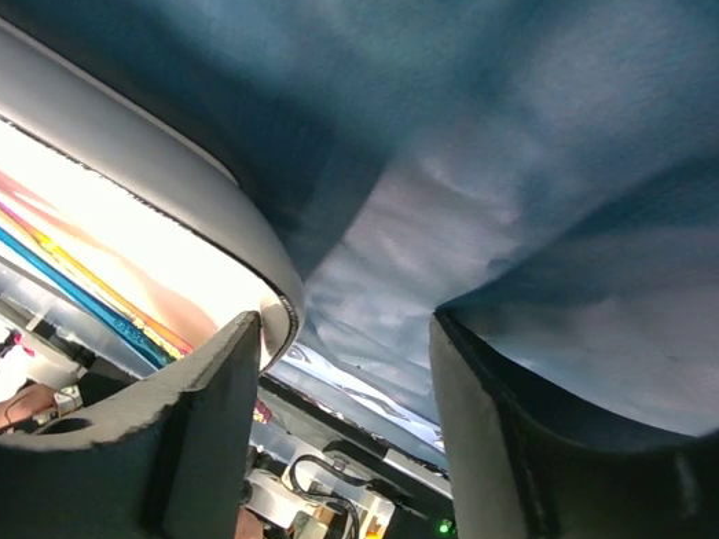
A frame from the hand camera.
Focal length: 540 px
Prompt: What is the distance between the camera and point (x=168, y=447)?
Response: about 7.1 centimeters

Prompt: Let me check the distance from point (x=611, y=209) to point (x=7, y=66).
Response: about 9.8 centimeters

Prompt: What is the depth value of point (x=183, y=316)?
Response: about 21.4 centimeters

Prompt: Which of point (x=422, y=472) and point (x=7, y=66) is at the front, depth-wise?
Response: point (x=7, y=66)

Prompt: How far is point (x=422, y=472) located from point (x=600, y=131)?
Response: about 32.3 centimeters

